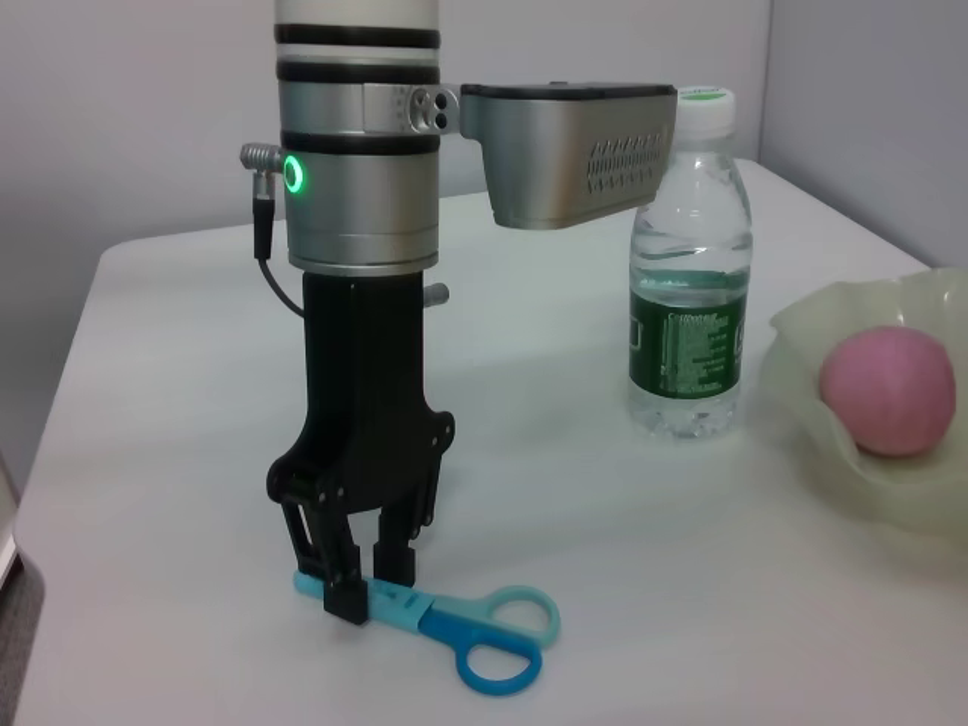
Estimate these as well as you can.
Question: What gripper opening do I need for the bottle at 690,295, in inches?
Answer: About 2.3 in, judging by the image.

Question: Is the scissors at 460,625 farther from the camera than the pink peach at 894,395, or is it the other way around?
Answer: The pink peach.

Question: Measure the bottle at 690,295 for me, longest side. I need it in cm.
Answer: Around 18.0 cm, longest side.

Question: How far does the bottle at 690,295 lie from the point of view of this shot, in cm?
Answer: Its depth is about 45.5 cm.

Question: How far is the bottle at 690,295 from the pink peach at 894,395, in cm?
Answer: Around 10.9 cm.

